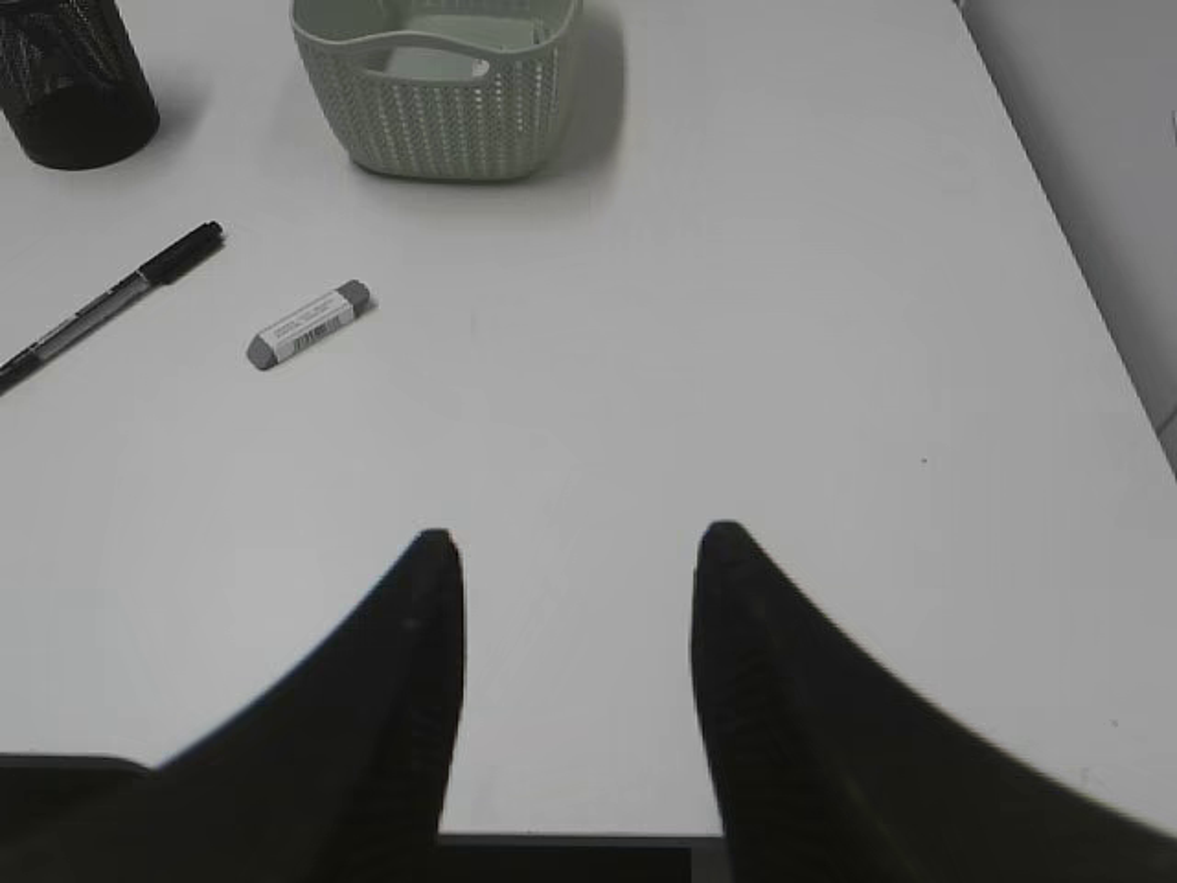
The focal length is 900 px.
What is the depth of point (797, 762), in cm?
7.4
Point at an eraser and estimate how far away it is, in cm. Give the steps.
Location: (333, 311)
Opposite edges: (249, 359), (368, 290)
Span in pixels = √((368 - 249)² + (359 - 290)²) = 138 px
Actual span ≈ 6.5 cm
Distance = focal length × actual span / span in pixels = 900 × 6.5 / 138 = 42.4 cm
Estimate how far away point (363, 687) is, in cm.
8.1
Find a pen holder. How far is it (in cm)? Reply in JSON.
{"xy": [76, 96], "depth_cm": 48.9}
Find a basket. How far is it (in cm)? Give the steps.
Location: (451, 91)
Opposite edges: (315, 90), (571, 90)
Span in pixels = 571 - 315 = 256 px
Actual span ≈ 13.4 cm
Distance = focal length × actual span / span in pixels = 900 × 13.4 / 256 = 47.1 cm
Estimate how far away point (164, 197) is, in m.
0.50
